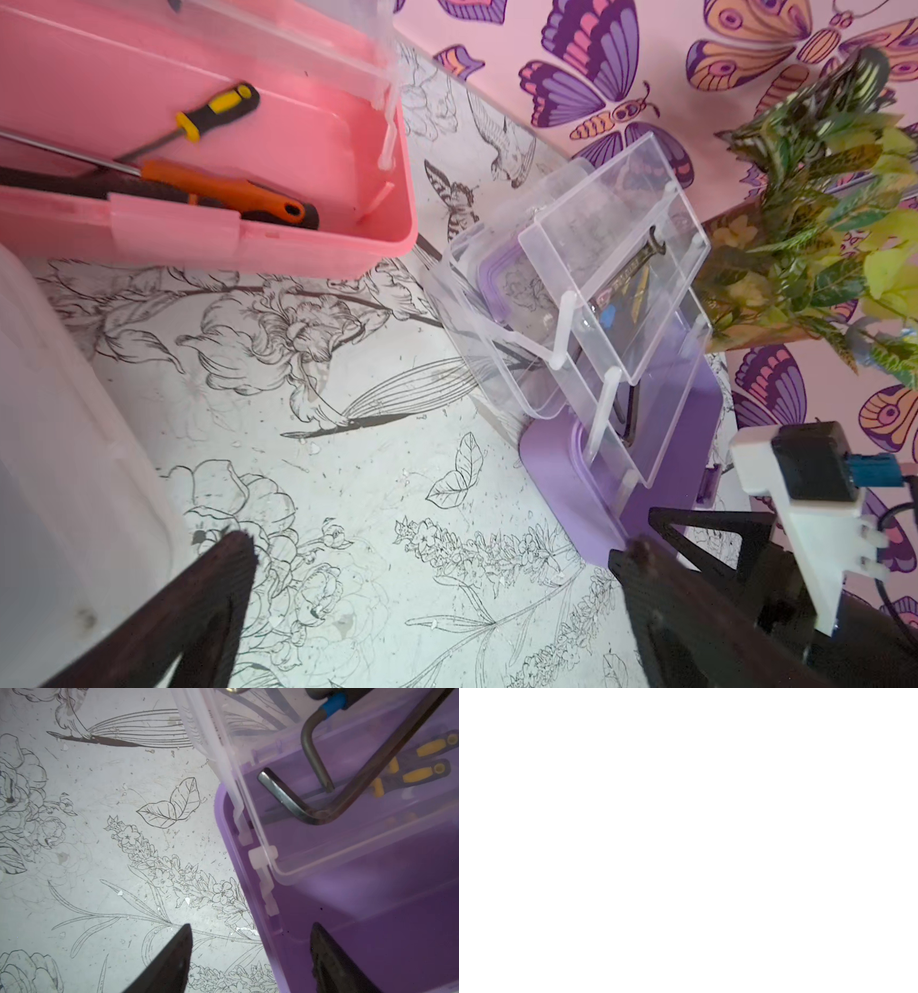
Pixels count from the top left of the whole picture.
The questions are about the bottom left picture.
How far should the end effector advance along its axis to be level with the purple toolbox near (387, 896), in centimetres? 6.6
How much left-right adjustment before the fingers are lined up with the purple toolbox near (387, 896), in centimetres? right: 12.8
